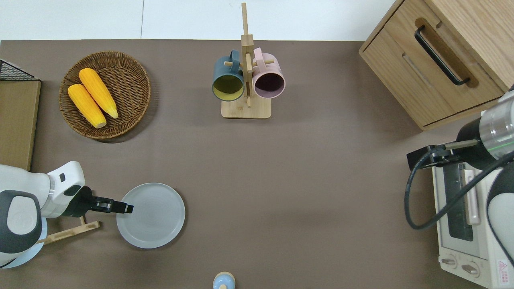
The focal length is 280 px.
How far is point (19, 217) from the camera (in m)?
0.474
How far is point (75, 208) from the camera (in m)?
0.614
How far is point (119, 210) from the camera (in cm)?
67.5
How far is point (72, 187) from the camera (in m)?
0.571
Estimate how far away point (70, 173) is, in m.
0.575
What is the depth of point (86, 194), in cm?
63.4
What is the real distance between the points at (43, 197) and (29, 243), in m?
0.096
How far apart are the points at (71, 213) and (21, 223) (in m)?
0.143
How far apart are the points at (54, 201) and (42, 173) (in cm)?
6.4
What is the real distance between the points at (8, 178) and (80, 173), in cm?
11.5
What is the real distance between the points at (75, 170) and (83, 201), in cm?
8.6
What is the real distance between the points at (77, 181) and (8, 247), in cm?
15.3
